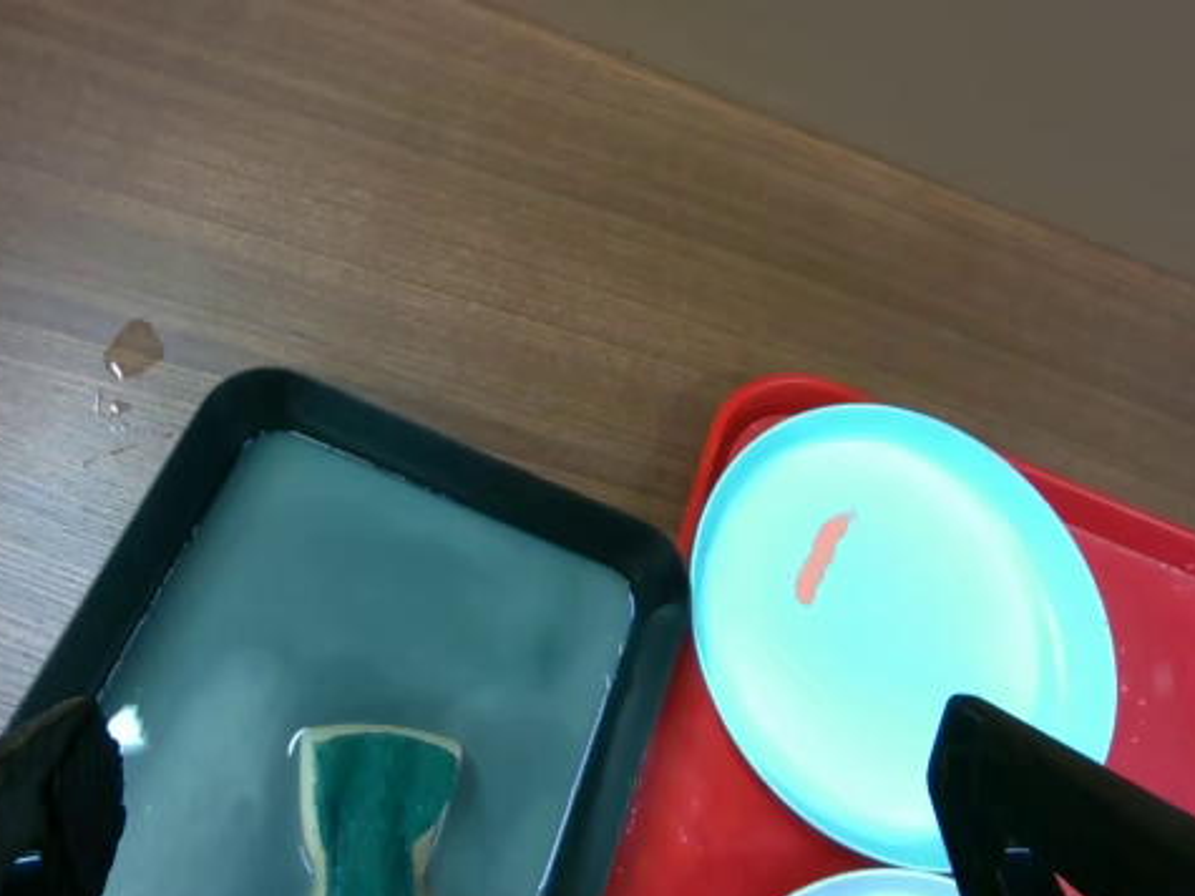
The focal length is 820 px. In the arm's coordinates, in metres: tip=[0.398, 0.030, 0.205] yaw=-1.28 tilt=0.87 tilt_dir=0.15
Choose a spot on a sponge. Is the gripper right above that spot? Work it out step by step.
Sponge: pixel (376, 801)
Going straight down, the gripper lands at: (421, 777)
Gap right in the image ≈ -0.014 m
Gap up in the image ≈ -0.007 m
Image right, in the arm's axes = (cos(yaw), sin(yaw)) = (cos(-1.28), sin(-1.28)) = (0.287, -0.958)
Image up, in the arm's axes = (-sin(yaw), cos(yaw)) = (0.958, 0.287)
Move = gap right × image right + gap up × image up = -0.014 × (0.287, -0.958) + (-0.007) × (0.958, 0.287) = (-0.011, 0.011) m
New position = tip + move = (0.398, 0.030) + (-0.011, 0.011) = (0.387, 0.041) m
Length of the move = √((-0.011)² + 0.011²) = 0.016 m
Lined up (within 0.02 m)? 0.016 < 0.02, so yes
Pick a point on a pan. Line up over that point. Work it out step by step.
Pan: pixel (426, 449)
Going straight down, the gripper lands at: (421, 777)
Gap right in the image ≈ -0.005 m
Gap up in the image ≈ 0.117 m
Image right, in the arm's axes = (cos(yaw), sin(yaw)) = (cos(-1.28), sin(-1.28)) = (0.287, -0.958)
Image up, in the arm's axes = (-sin(yaw), cos(yaw)) = (0.958, 0.287)
Move = gap right × image right + gap up × image up = -0.005 × (0.287, -0.958) + 0.117 × (0.958, 0.287) = (0.111, 0.038) m
New position = tip + move = (0.398, 0.030) + (0.111, 0.038) = (0.509, 0.068) m
Length of the move = √(0.111² + 0.038²) = 0.117 m
Lined up already (within 0.02 m)? 0.117 ≥ 0.02, so no
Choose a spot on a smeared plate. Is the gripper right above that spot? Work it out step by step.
Smeared plate: pixel (929, 630)
Going straight down, the gripper lands at: (421, 777)
Gap right in the image ≈ 0.212 m
Gap up in the image ≈ 0.061 m
Image right, in the arm's axes = (cos(yaw), sin(yaw)) = (cos(-1.28), sin(-1.28)) = (0.287, -0.958)
Image up, in the arm's axes = (-sin(yaw), cos(yaw)) = (0.958, 0.287)
Move = gap right × image right + gap up × image up = 0.212 × (0.287, -0.958) + 0.061 × (0.958, 0.287) = (0.119, -0.186) m
New position = tip + move = (0.398, 0.030) + (0.119, -0.186) = (0.517, -0.156) m
Length of the move = √(0.119² + (-0.186)²) = 0.221 m
Lined up (within 0.02 m)? 0.221 ≥ 0.02, so no
